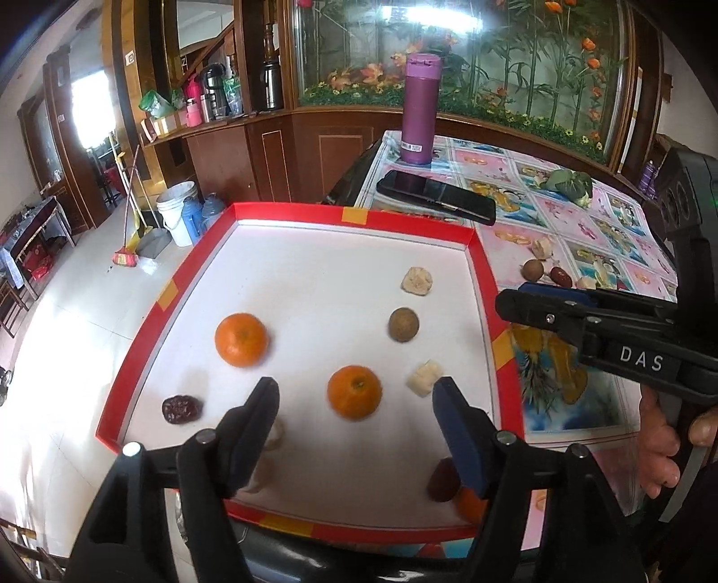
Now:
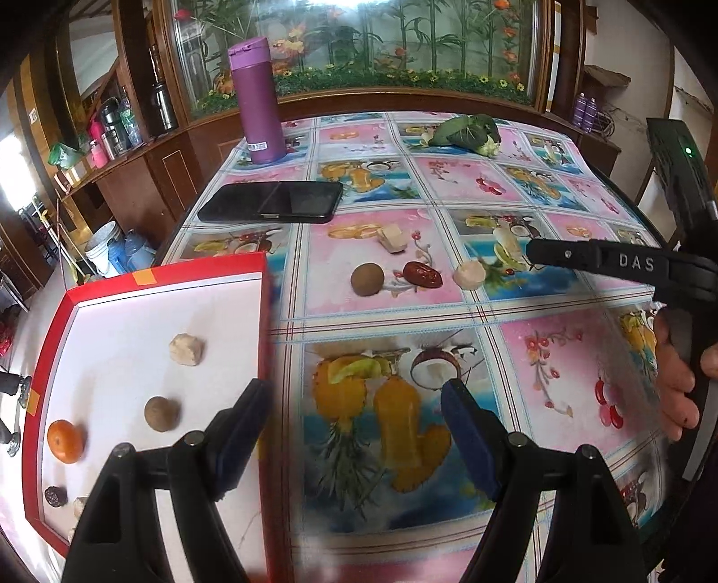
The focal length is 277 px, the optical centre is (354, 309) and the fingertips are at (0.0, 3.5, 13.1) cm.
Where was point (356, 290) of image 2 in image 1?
[524, 277]
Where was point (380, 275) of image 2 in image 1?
[540, 270]
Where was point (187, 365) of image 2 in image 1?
[415, 294]
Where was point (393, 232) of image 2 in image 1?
[545, 244]
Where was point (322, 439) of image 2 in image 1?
[522, 363]
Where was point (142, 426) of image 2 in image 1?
[368, 337]
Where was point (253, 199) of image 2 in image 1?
[424, 189]
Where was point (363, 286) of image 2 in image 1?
[530, 274]
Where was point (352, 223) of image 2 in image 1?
[509, 231]
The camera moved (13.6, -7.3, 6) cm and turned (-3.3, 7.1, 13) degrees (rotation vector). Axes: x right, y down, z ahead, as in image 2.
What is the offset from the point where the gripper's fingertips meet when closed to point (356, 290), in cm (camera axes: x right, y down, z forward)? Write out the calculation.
Match in image 1: (524, 277)
Lens distortion: too large to triangulate
Depth by eye: about 21.6 cm
Right of the camera = (x - centre x) * depth / focal length = (356 - 354) * 21.6 / 277 = 0.2 cm
Down from the camera = (y - centre y) * depth / focal length = (290 - 309) * 21.6 / 277 = -1.5 cm
From the fingertips = (right, down, depth) - fingertips = (0.2, -1.5, 21.6) - (0.0, 3.5, 13.1) = (0.2, -5.0, 8.5) cm
Between the fingers? no
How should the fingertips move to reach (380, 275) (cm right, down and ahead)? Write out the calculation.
Match in image 1: (540, 270)
Lens distortion: too large to triangulate
Depth by eye: about 20.5 cm
Right of the camera = (x - centre x) * depth / focal length = (380 - 354) * 20.5 / 277 = 1.9 cm
Down from the camera = (y - centre y) * depth / focal length = (275 - 309) * 20.5 / 277 = -2.5 cm
From the fingertips = (right, down, depth) - fingertips = (1.9, -2.5, 20.5) - (0.0, 3.5, 13.1) = (1.9, -6.0, 7.4) cm
Between the fingers? no
